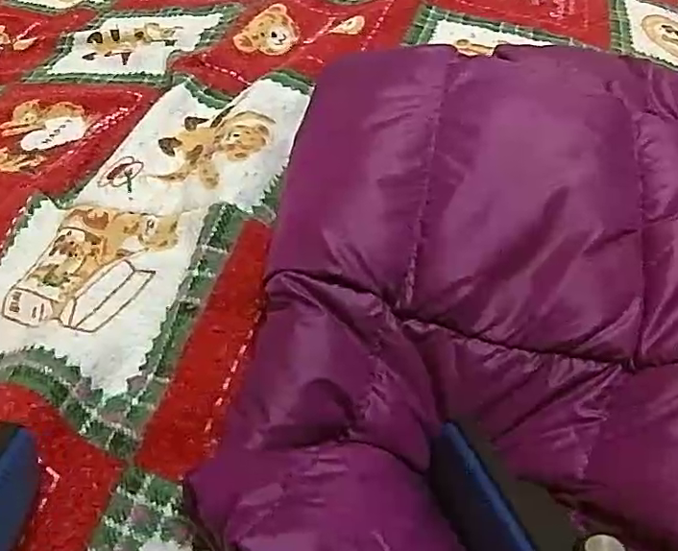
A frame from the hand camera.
is there a purple quilted puffer jacket here
Answer yes or no.
Yes
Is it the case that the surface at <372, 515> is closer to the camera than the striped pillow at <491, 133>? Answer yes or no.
Can't see any striped pillow
